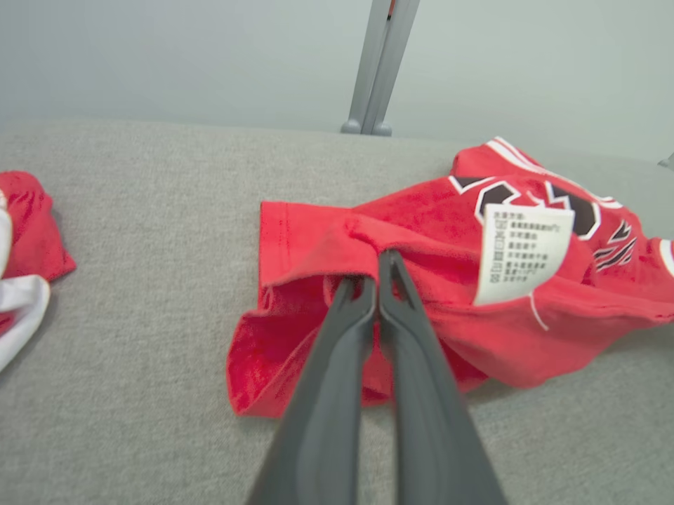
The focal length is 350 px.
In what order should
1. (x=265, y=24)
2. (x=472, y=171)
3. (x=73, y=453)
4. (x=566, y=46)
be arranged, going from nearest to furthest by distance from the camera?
(x=73, y=453) < (x=472, y=171) < (x=265, y=24) < (x=566, y=46)

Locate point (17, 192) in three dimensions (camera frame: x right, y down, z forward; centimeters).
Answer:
(-18.3, -3.4, 20.2)

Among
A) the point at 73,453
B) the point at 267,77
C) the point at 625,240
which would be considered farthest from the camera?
the point at 267,77

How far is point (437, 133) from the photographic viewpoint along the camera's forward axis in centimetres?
73.1

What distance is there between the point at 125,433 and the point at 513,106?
2.758 feet

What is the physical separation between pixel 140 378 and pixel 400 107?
25.67 inches

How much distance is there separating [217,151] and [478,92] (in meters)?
0.593

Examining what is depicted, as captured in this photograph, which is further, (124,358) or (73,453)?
(124,358)

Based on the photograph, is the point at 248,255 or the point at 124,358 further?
the point at 248,255

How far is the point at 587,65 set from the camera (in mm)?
670

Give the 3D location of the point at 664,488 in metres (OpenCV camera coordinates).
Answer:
(0.186, 0.135, 0.174)

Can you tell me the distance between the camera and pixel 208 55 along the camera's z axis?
53.9 cm

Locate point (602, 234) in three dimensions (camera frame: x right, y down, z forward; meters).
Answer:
(0.162, -0.011, 0.194)

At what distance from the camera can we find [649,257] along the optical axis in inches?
9.52

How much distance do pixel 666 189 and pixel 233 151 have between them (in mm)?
610

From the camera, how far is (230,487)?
0.147m

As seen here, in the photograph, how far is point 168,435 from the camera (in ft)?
0.510

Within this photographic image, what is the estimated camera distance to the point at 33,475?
13.9cm

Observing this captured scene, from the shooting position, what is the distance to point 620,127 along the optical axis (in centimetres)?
81.8

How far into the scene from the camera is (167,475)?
0.147 m

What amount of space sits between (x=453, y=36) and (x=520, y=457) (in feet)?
2.144

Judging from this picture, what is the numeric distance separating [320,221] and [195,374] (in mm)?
126

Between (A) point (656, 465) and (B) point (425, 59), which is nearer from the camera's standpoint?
(A) point (656, 465)
